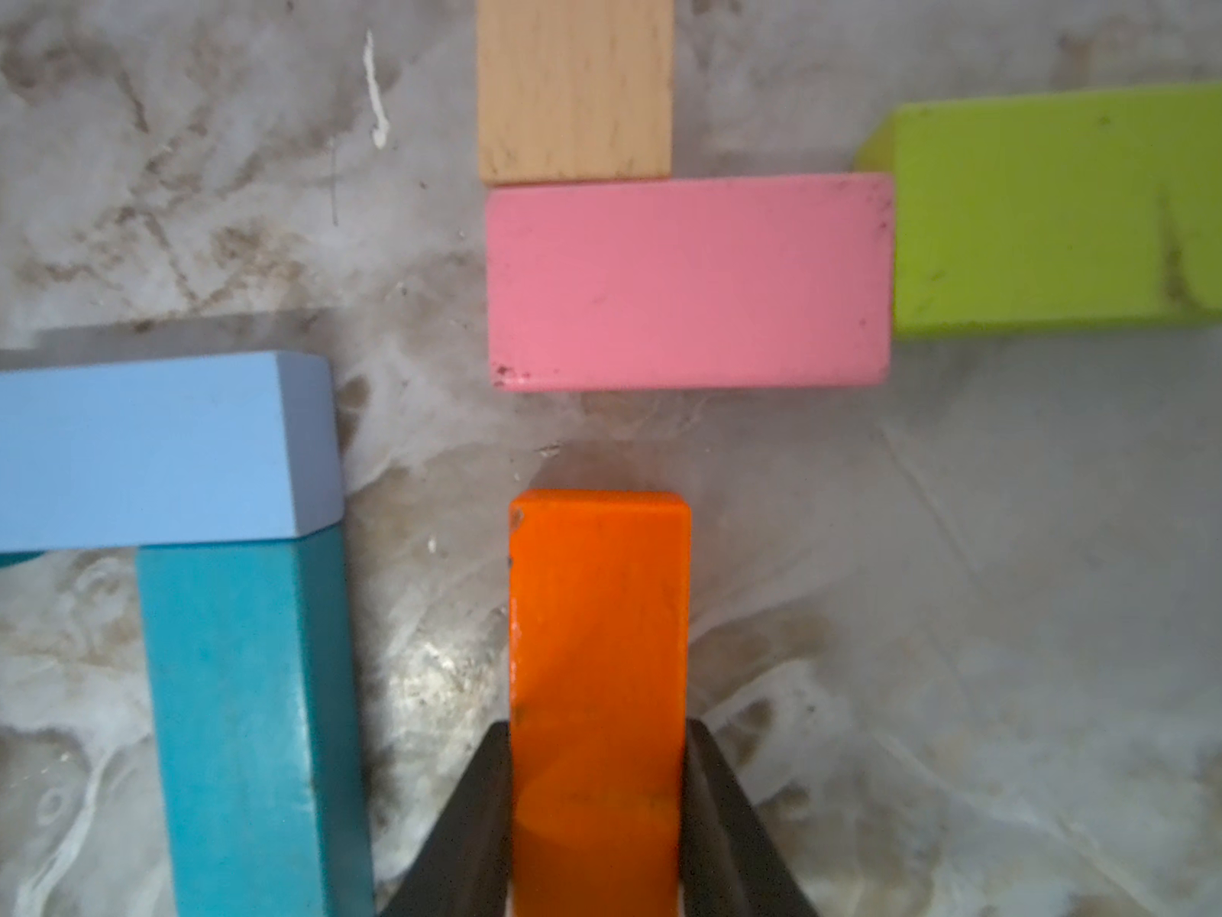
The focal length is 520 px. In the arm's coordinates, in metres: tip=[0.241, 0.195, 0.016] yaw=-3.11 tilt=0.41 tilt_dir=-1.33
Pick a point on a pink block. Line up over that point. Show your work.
Pink block: at (689, 281)
Going straight down, the gripper lands at: (601, 749)
Gap right in the picture: about 0.014 m
Gap up in the picture: about 0.076 m
Picture right, in the arm's axes = (cos(yaw), sin(yaw)) = (cos(-3.11), sin(-3.11)) = (-1.000, -0.032)
Picture up, in the arm's axes = (-sin(yaw), cos(yaw)) = (0.032, -1.000)
Move = gap right * picture right + gap up * picture up = 0.014 * (-1.000, -0.032) + 0.076 * (0.032, -1.000) = (-0.012, -0.076) m
Goal = tip + move = (0.241, 0.195) + (-0.012, -0.076) = (0.229, 0.119) m
Length of the move = sqrt((-0.012)^2 + (-0.076)^2) = 0.077 m
Lined up before the move (within 0.02 m)? 0.077 >= 0.02, so no
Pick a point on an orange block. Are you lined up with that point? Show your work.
Orange block: at (599, 635)
Going straight down, the gripper lands at: (601, 749)
Gap right in the picture: about 0.001 m
Gap up in the picture: about 0.025 m
Picture right, in the arm's axes = (cos(yaw), sin(yaw)) = (cos(-3.11), sin(-3.11)) = (-1.000, -0.032)
Picture up, in the arm's axes = (-sin(yaw), cos(yaw)) = (0.032, -1.000)
Move = gap right * picture right + gap up * picture up = 0.001 * (-1.000, -0.032) + 0.025 * (0.032, -1.000) = (0.000, -0.025) m
Goal = tip + move = (0.241, 0.195) + (0.000, -0.025) = (0.241, 0.170) m
Length of the move = sqrt(0.000^2 + (-0.025)^2) = 0.025 m
Lined up (within 0.02 m)? 0.025 >= 0.02, so no
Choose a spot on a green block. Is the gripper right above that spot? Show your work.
Green block: at (1113, 207)
Going straight down, the gripper lands at: (601, 749)
Gap right in the picture: about 0.074 m
Gap up in the picture: about 0.085 m
Picture right, in the arm's axes = (cos(yaw), sin(yaw)) = (cos(-3.11), sin(-3.11)) = (-1.000, -0.032)
Picture up, in the arm's axes = (-sin(yaw), cos(yaw)) = (0.032, -1.000)
Move = gap right * picture right + gap up * picture up = 0.074 * (-1.000, -0.032) + 0.085 * (0.032, -1.000) = (-0.071, -0.087) m
Goal = tip + move = (0.241, 0.195) + (-0.071, -0.087) = (0.170, 0.108) m
Length of the move = sqrt((-0.071)^2 + (-0.087)^2) = 0.112 m
Lined up (within 0.02 m)? 0.112 >= 0.02, so no
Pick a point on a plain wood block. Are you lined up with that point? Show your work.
Plain wood block: at (573, 87)
Going straight down, the gripper lands at: (601, 749)
Gap right in the picture: about -0.003 m
Gap up in the picture: about 0.102 m
Picture right, in the arm's axes = (cos(yaw), sin(yaw)) = (cos(-3.11), sin(-3.11)) = (-1.000, -0.032)
Picture up, in the arm's axes = (-sin(yaw), cos(yaw)) = (0.032, -1.000)
Move = gap right * picture right + gap up * picture up = -0.003 * (-1.000, -0.032) + 0.102 * (0.032, -1.000) = (0.006, -0.102) m
Goal = tip + move = (0.241, 0.195) + (0.006, -0.102) = (0.247, 0.093) m
Length of the move = sqrt(0.006^2 + (-0.102)^2) = 0.102 m
Lined up (within 0.02 m)? 0.102 >= 0.02, so no
